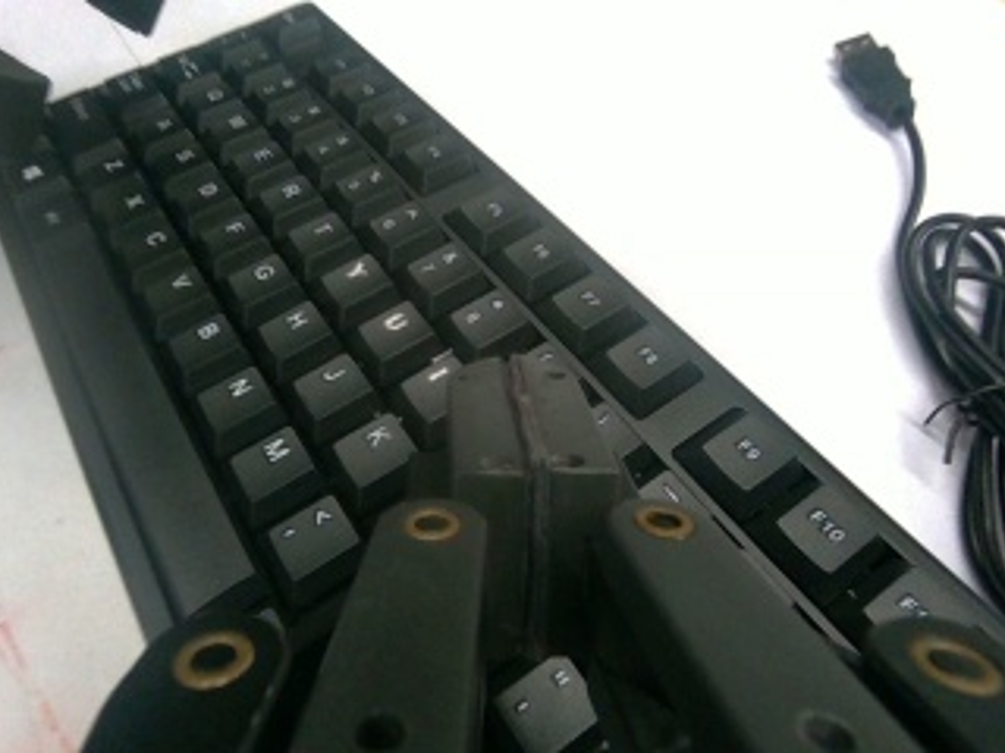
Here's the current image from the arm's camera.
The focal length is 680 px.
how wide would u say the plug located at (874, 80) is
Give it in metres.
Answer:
0.017 m
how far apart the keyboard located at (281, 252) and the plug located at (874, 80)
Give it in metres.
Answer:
0.205 m
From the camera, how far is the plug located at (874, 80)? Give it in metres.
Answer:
0.227 m
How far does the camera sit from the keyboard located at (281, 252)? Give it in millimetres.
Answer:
178 mm
